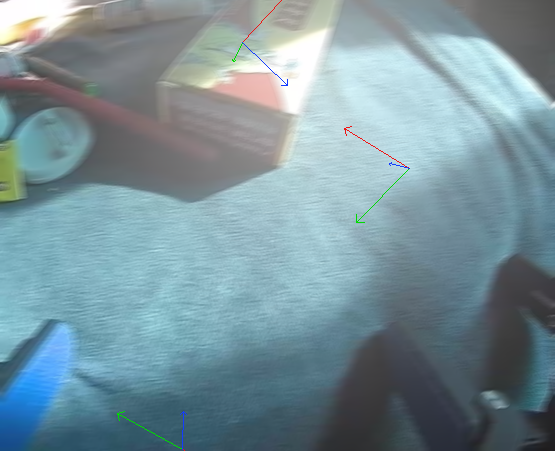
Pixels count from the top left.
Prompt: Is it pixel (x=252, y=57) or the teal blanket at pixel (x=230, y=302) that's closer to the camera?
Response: The teal blanket at pixel (x=230, y=302)

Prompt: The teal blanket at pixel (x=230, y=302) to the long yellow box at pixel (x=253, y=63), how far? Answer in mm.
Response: Around 99 mm

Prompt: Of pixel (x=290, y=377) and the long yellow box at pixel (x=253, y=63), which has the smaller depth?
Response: Pixel (x=290, y=377)

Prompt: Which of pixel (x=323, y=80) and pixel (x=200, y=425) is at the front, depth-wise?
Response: Pixel (x=200, y=425)

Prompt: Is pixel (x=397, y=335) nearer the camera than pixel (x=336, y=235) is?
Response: Yes

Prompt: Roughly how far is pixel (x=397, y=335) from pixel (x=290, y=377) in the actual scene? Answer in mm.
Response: Around 38 mm

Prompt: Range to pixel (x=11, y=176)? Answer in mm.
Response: Around 126 mm

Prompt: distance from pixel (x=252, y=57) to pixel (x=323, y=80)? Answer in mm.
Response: Around 60 mm

